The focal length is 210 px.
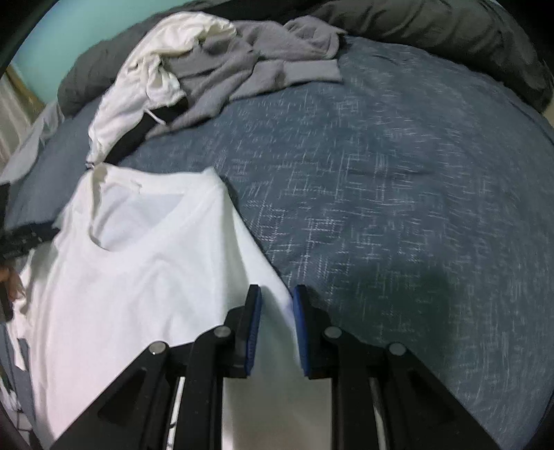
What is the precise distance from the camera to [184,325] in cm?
11.6

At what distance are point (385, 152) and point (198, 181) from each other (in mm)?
158

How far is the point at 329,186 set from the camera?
0.149 m

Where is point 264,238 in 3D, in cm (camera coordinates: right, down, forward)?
(-0.8, 0.0, 14.1)

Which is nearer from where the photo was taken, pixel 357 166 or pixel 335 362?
pixel 335 362

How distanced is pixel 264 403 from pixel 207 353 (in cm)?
6.4

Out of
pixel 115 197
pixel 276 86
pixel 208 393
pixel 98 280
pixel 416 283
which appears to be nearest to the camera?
pixel 208 393

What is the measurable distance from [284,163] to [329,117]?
0.247 feet

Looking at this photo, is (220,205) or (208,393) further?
(220,205)

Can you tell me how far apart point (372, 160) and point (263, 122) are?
112mm

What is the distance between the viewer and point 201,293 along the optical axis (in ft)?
0.405

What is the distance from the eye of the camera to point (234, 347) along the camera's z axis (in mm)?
74

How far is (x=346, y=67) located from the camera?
0.724ft

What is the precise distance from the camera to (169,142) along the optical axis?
0.209 metres

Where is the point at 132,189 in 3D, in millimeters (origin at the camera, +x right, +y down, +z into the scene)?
(-150, -50, 181)

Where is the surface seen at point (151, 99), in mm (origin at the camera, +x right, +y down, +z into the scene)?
(-159, -177, 195)

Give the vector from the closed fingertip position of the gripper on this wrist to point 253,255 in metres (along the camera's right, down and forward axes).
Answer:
(-0.015, -0.025, 0.003)

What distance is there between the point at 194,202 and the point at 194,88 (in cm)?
20.1

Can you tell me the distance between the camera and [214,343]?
71 millimetres

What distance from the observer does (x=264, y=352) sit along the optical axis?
0.107 metres

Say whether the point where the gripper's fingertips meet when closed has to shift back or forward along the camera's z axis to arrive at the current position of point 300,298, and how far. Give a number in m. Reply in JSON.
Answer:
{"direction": "back", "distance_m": 0.024}

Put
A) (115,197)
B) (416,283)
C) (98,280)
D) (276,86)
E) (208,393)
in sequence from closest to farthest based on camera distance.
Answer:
(208,393) < (416,283) < (98,280) < (115,197) < (276,86)

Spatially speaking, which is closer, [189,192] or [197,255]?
[197,255]

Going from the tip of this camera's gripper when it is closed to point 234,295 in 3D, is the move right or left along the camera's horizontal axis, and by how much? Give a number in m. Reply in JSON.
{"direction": "left", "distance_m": 0.026}

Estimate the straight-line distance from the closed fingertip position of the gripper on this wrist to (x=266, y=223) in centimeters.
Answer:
5.0

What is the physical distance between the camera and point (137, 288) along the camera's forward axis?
0.430 ft

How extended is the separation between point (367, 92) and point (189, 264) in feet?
0.839
